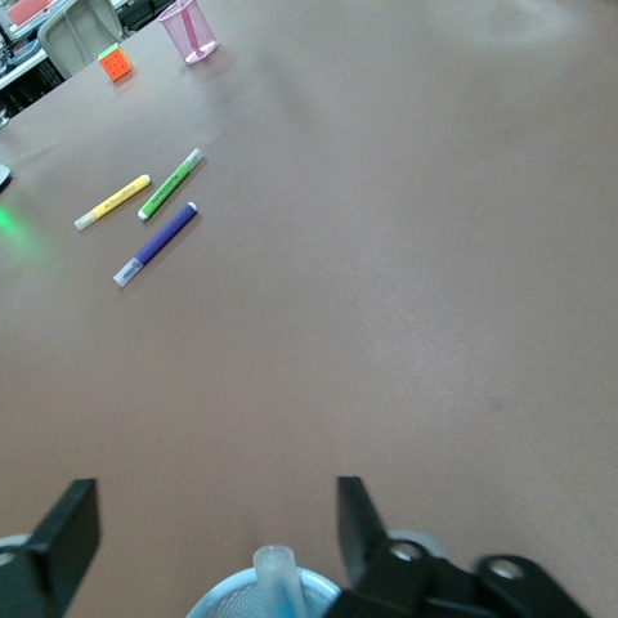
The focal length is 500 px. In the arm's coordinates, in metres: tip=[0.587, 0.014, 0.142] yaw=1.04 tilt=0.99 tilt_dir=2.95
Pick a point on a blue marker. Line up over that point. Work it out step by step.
Blue marker: at (277, 574)
Where the gripper would land: (277, 540)
Error right in the image ≈ -0.001 m
Error up in the image ≈ -0.012 m
Image right, in the arm's axes = (cos(yaw), sin(yaw)) = (cos(1.04), sin(1.04)) = (0.506, 0.862)
Image up, in the arm's axes = (-sin(yaw), cos(yaw)) = (-0.862, 0.506)
Move = error right × image right + error up × image up = -0.001 × (0.506, 0.862) + (-0.012) × (-0.862, 0.506) = (0.010, -0.007) m
Target = tip + move = (0.587, 0.014) + (0.010, -0.007) = (0.597, 0.007) m
Length of the move = √(0.010² + (-0.007)²) = 0.012 m
Lined up before moving (within 0.02 m)? 0.012 < 0.02, so yes
